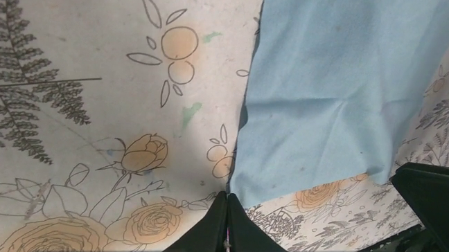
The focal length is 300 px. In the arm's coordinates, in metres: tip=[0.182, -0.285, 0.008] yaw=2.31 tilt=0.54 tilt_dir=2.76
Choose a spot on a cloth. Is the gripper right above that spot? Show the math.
Cloth: pixel (347, 82)
Going straight down, the gripper lands at: (225, 194)
Offset right in the picture ≈ 0.067 m
Offset up in the picture ≈ 0.047 m
Picture right, in the arm's axes = (cos(yaw), sin(yaw)) = (cos(2.31), sin(2.31)) = (-0.674, 0.739)
Picture up, in the arm's axes = (-sin(yaw), cos(yaw)) = (-0.739, -0.674)
Move = offset right · picture right + offset up · picture up = 0.067 · (-0.674, 0.739) + 0.047 · (-0.739, -0.674) = (-0.080, 0.018) m
Goal = tip + move = (0.182, -0.285) + (-0.080, 0.018) = (0.102, -0.267) m
Distance to move = √((-0.080)² + 0.018²) = 0.082 m
Lined up (within 0.02 m)? 0.082 ≥ 0.02, so no
